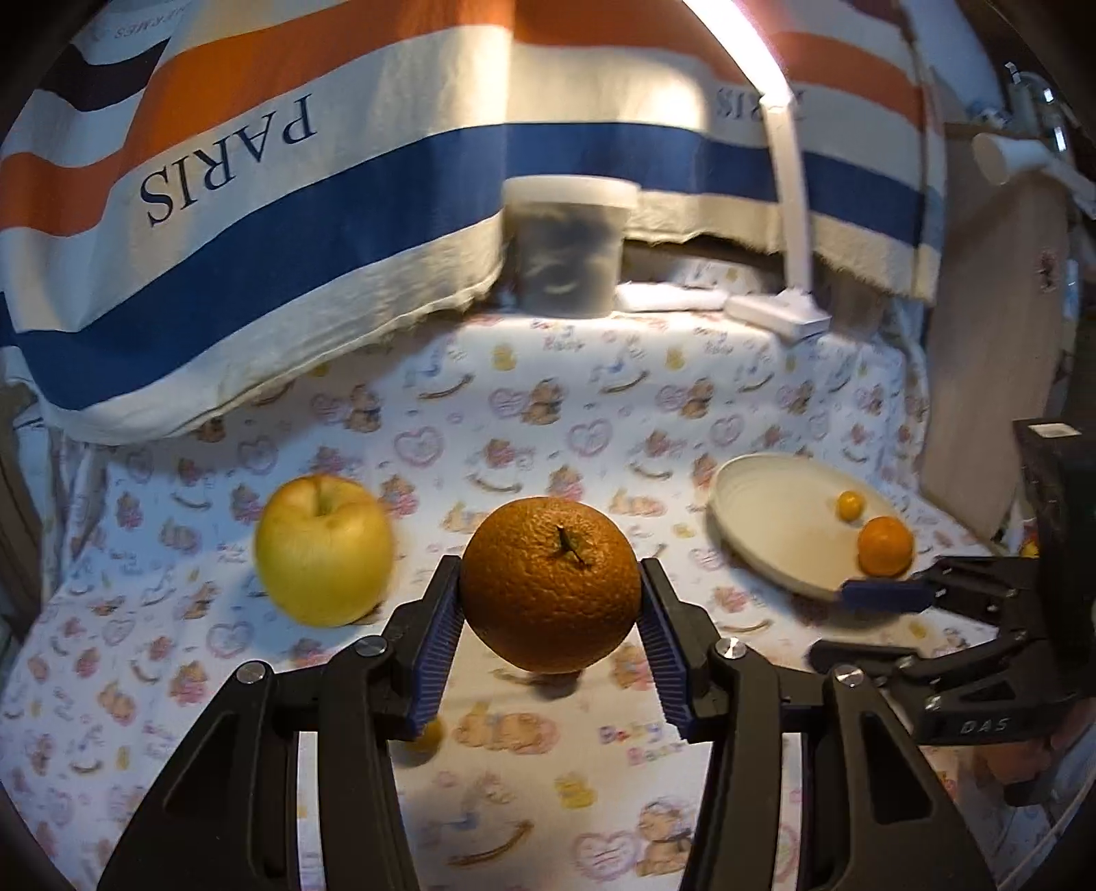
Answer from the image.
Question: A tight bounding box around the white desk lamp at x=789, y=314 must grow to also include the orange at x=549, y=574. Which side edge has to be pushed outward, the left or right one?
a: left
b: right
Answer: a: left

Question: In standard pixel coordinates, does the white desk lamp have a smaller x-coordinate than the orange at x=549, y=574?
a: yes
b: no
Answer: b: no

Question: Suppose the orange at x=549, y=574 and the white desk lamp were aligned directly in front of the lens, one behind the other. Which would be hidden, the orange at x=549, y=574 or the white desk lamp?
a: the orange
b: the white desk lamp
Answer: b: the white desk lamp

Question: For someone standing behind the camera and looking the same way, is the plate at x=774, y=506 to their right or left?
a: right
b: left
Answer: a: right

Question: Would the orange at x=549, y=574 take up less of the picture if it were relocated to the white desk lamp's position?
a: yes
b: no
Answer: a: yes

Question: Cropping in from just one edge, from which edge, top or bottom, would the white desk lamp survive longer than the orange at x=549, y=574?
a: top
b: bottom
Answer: b: bottom

